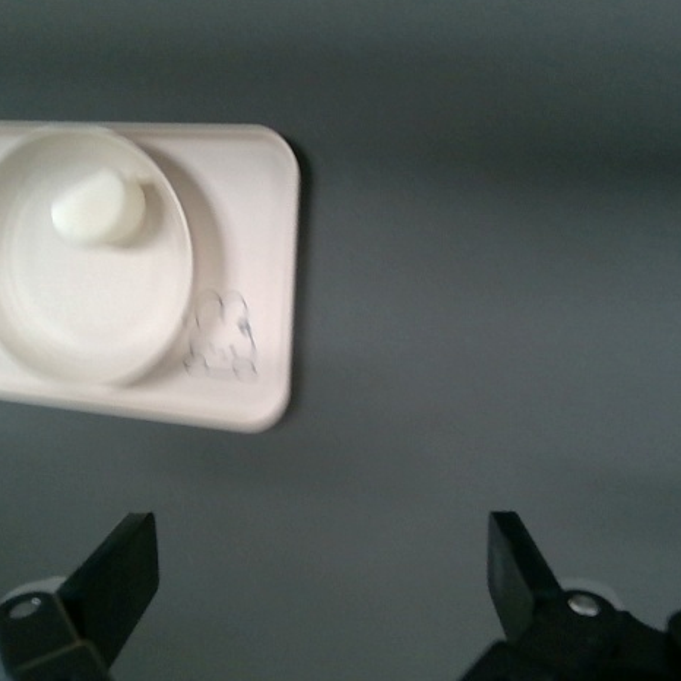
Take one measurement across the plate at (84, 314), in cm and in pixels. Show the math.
True span ≈ 19.5 cm
Edge pixels: (78, 129), (78, 382)
Span in the image = 382 − 129 = 253 px
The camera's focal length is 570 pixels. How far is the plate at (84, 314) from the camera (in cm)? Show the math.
Distance from the camera = focal length × true span / span in the image = 570 × 19.5 / 253 = 43.9 cm
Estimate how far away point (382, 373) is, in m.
0.412
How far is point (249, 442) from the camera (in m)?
0.439
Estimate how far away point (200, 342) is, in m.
0.435
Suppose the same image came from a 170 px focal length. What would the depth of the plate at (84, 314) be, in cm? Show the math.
Distance from the camera = focal length × true span / span in the image = 170 × 19.5 / 253 = 13.1 cm
